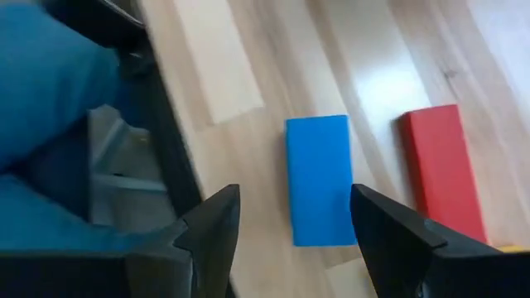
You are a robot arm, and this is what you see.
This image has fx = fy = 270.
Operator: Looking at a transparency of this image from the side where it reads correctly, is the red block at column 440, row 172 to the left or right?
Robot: right
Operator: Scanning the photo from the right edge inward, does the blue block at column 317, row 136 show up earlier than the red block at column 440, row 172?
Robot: no
